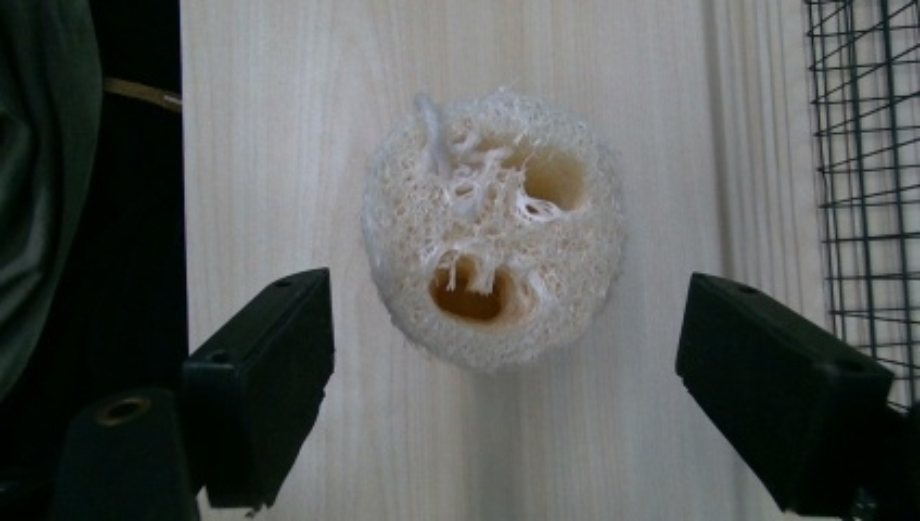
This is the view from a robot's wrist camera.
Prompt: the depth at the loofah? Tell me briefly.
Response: Depth: 0.104 m.

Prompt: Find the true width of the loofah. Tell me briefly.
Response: Just about 0.057 m.

